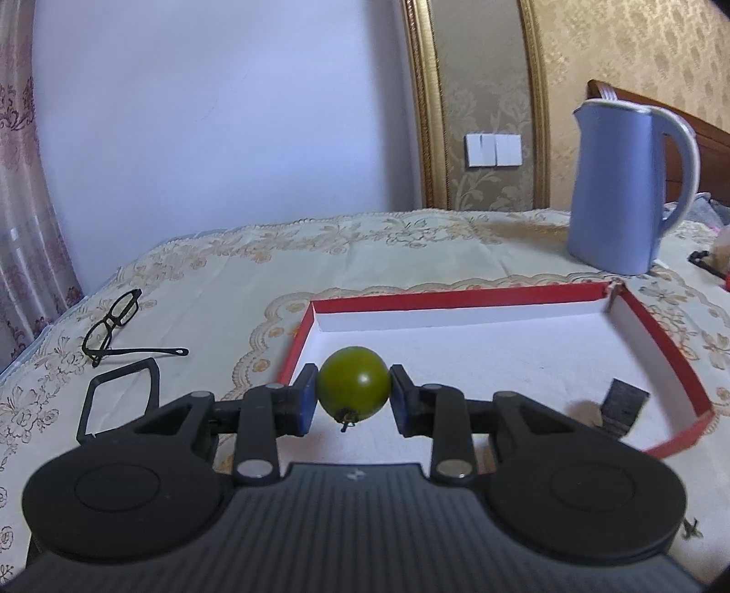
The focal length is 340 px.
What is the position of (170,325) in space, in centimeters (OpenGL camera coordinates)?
(-22.7, -4.5, -37.4)

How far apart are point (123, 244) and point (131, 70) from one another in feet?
1.846

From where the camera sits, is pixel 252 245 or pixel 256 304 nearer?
pixel 256 304

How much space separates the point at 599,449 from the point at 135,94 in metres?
1.142

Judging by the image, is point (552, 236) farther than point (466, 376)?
Yes

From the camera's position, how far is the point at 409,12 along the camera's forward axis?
630 mm

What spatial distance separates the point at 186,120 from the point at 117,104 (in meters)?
0.261

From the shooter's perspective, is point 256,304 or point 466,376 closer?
point 466,376

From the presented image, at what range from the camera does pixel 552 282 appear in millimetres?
365

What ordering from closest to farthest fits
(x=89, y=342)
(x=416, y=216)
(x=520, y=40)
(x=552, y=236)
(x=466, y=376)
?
(x=466, y=376) → (x=89, y=342) → (x=552, y=236) → (x=416, y=216) → (x=520, y=40)

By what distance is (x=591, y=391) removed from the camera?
8.26 inches

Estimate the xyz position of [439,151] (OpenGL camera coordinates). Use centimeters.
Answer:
(21.4, 35.0, -80.3)

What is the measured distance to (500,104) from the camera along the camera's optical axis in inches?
30.18

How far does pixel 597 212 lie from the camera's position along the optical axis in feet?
1.178

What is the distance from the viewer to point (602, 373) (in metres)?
0.221

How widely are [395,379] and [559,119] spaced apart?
3.563 feet

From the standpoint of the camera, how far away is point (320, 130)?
854mm

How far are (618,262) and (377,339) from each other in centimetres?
34.4

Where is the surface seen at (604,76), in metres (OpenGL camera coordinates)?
(0.859, 0.729, -0.756)

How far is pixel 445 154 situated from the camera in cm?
81.5

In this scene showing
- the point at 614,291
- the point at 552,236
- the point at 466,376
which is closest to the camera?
the point at 466,376

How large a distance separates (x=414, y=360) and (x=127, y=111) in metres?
1.041

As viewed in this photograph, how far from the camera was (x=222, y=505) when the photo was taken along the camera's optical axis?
50mm
